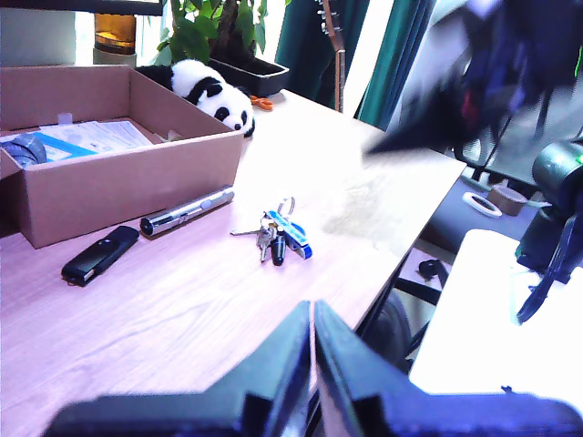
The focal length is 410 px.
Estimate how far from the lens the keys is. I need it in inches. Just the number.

15.2

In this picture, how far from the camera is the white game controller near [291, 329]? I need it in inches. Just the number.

no white game controller in this image

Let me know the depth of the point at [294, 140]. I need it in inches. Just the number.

24.8

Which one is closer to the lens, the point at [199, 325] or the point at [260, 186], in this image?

point at [199, 325]

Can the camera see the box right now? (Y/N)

Y

